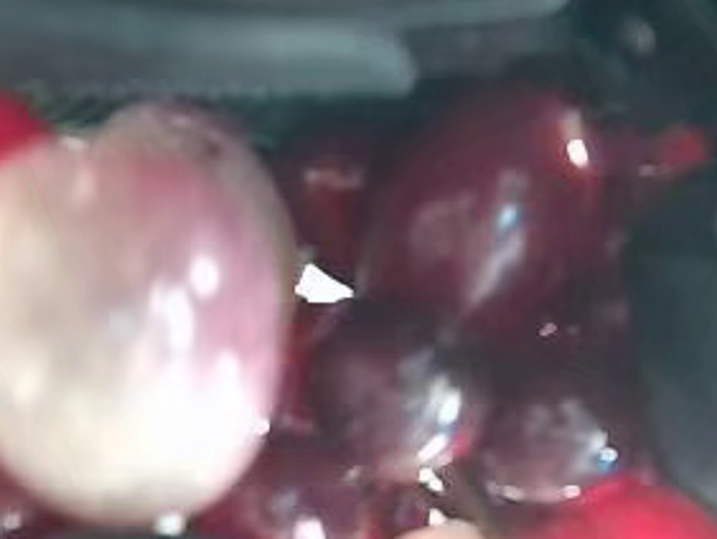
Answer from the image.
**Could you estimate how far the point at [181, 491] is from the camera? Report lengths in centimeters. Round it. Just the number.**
7

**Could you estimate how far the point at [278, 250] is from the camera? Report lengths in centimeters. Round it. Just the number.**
8

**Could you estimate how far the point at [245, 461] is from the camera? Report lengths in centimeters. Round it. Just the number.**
7

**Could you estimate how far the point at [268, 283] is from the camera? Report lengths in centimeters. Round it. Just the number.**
7

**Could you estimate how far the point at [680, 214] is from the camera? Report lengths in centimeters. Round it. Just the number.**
7

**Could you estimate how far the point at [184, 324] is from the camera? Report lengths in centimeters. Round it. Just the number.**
7

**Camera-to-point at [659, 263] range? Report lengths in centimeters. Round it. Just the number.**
7

